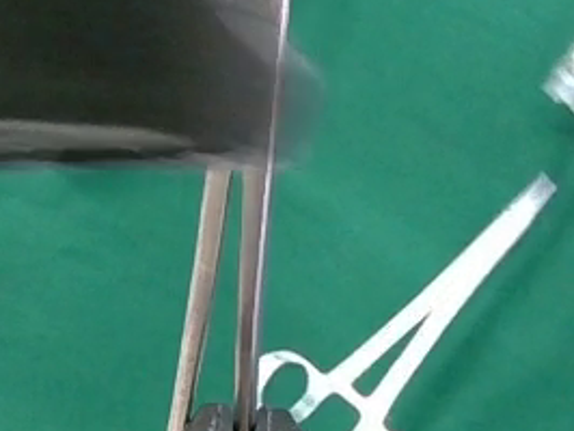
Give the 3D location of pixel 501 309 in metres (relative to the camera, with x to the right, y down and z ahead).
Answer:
(0.092, 0.041, 0.366)

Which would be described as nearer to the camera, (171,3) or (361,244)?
(171,3)

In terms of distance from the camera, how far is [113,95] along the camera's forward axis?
0.278ft

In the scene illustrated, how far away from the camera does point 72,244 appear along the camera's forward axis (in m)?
0.388

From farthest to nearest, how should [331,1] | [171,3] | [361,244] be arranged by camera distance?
[331,1], [361,244], [171,3]

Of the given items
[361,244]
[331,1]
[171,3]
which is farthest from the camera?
[331,1]

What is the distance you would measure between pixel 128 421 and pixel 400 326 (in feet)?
0.413

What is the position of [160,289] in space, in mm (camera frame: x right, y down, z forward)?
(-57, 34, 379)

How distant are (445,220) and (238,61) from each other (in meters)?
0.297

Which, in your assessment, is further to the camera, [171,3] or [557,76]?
[557,76]

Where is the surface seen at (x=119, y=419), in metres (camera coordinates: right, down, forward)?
(-0.074, 0.090, 0.366)

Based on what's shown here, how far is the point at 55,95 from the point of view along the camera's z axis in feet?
0.273

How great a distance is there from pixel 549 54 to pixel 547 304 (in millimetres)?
113

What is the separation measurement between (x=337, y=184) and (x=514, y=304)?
0.305 ft

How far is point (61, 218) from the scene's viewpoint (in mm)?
391

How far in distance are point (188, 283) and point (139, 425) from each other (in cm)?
6.7

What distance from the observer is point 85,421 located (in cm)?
36.7

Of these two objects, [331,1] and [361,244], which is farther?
[331,1]

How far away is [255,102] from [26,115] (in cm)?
2.5

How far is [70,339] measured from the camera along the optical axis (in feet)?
1.236

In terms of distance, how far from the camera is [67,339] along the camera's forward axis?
37.7 cm

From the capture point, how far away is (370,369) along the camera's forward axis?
36.3 cm

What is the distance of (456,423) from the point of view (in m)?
0.355
